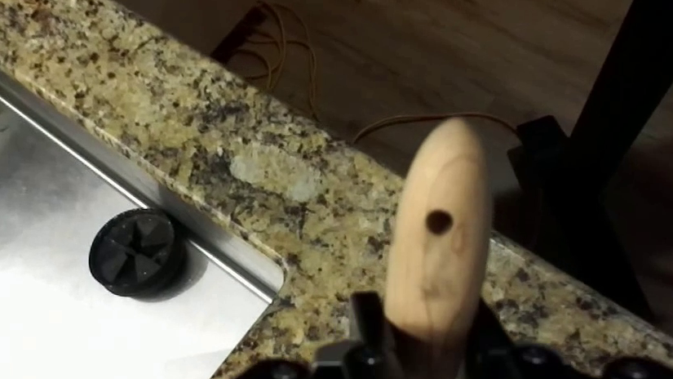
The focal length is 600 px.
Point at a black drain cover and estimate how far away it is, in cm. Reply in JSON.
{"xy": [137, 250], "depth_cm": 53.2}
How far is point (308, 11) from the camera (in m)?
1.436
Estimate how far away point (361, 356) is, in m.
0.136
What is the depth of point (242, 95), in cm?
40.5
